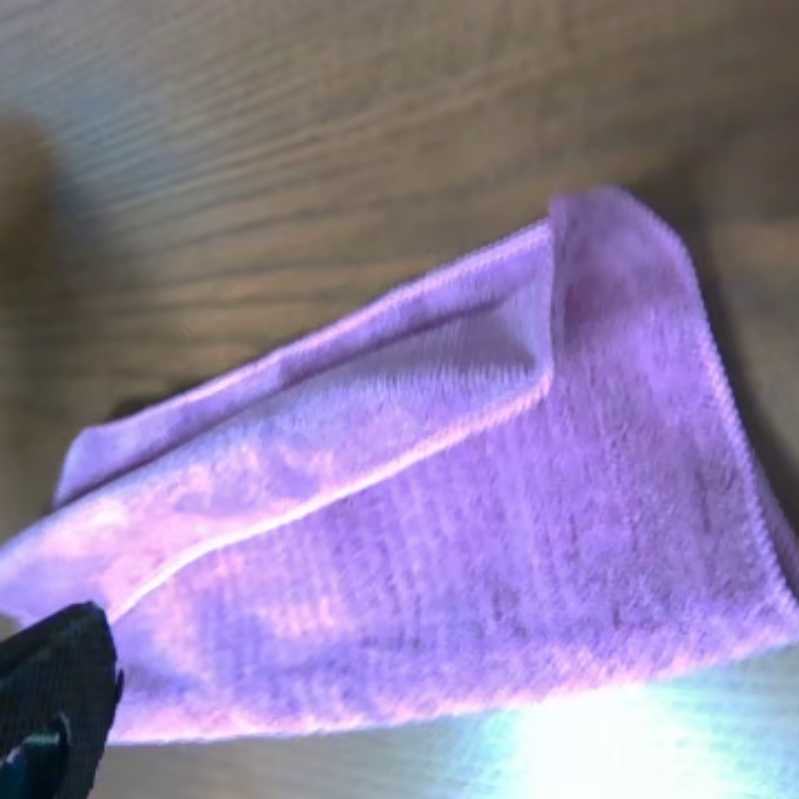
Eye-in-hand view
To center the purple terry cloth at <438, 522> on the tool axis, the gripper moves 0.5 cm to the left and 5.9 cm down.
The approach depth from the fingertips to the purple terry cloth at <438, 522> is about 11.8 cm.
